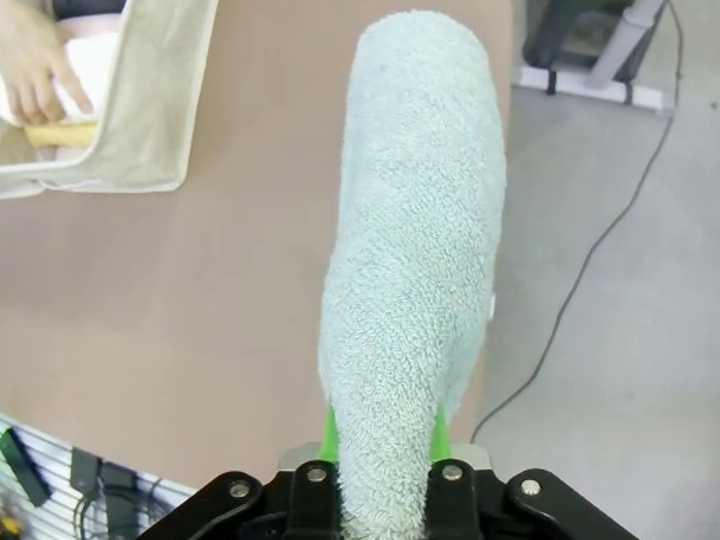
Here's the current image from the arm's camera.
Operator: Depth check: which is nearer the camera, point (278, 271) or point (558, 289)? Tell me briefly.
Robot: Point (278, 271) is in front.
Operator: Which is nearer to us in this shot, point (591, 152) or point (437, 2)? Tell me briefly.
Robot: Point (437, 2), it seems.
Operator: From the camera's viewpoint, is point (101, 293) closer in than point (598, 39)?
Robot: Yes
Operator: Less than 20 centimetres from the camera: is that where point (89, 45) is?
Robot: No
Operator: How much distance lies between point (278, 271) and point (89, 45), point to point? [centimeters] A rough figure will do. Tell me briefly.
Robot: Estimated: 32 centimetres.
